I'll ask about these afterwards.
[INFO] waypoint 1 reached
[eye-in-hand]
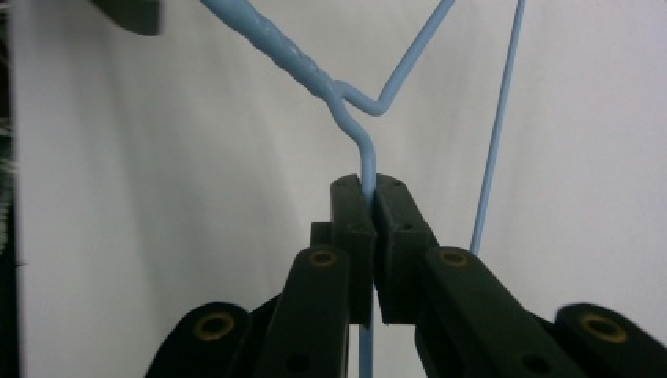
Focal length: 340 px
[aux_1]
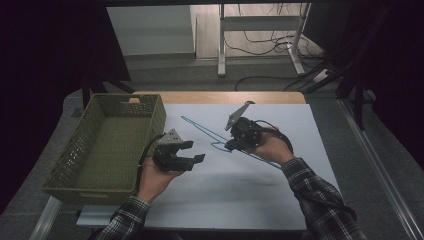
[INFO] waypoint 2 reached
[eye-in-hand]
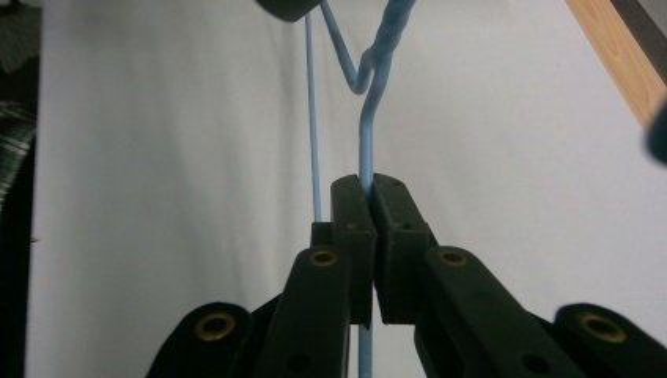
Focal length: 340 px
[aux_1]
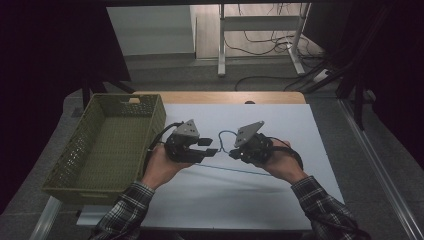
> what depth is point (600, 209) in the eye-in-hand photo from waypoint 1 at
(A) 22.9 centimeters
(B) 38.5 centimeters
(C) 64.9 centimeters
(A) 22.9 centimeters
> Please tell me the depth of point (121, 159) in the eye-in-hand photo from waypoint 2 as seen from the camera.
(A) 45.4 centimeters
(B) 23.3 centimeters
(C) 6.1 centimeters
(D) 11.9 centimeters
(B) 23.3 centimeters
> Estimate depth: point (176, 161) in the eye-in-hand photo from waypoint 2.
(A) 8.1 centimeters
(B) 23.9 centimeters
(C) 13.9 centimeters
(B) 23.9 centimeters
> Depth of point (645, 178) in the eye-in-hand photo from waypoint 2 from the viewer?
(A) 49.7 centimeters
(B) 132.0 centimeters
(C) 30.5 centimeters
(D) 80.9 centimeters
(C) 30.5 centimeters
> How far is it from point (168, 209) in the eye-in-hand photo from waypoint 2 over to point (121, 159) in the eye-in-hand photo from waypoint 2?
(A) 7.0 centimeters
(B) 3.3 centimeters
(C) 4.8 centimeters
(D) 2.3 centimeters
(C) 4.8 centimeters
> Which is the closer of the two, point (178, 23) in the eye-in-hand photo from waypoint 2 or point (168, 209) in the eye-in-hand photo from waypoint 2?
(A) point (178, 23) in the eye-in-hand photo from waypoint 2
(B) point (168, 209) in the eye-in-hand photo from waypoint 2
(B) point (168, 209) in the eye-in-hand photo from waypoint 2
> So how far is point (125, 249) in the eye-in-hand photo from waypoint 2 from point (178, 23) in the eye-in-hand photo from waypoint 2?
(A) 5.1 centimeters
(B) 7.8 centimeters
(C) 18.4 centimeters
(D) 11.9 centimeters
(C) 18.4 centimeters
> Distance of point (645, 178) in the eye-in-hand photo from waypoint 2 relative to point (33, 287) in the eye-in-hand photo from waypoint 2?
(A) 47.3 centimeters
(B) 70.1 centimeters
(A) 47.3 centimeters
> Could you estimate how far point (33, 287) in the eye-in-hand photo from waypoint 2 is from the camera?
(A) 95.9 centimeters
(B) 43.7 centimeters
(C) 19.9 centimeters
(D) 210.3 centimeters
(C) 19.9 centimeters
